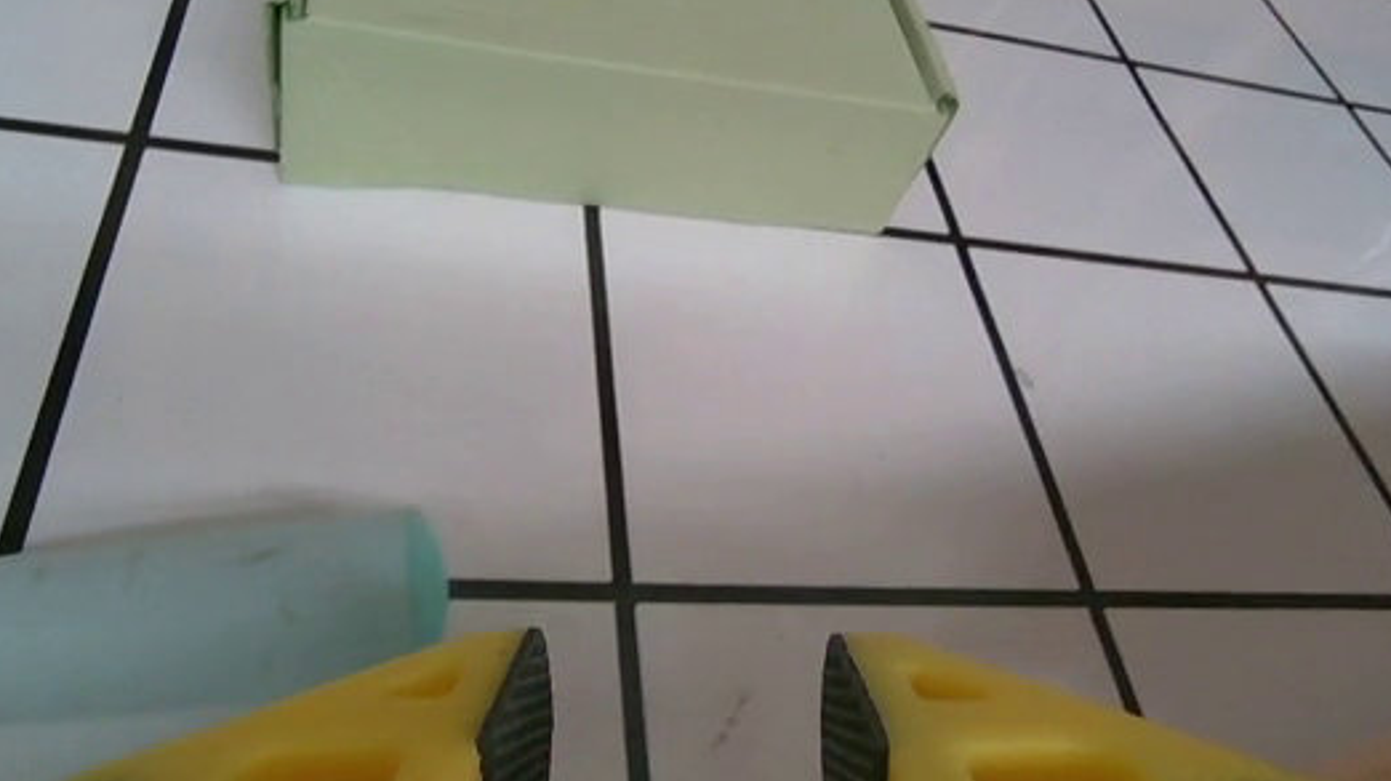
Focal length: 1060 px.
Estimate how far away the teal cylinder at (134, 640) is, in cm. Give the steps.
True span ≈ 3.0 cm
Edge pixels: (122, 530), (142, 713)
Span in the image = √((142 - 122)² + (713 - 530)²) = 184 px
Distance = focal length × true span / span in the image = 1060 × 3.0 / 184 = 17.3 cm
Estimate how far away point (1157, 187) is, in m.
0.32
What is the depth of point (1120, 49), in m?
0.38
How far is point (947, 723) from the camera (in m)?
0.07
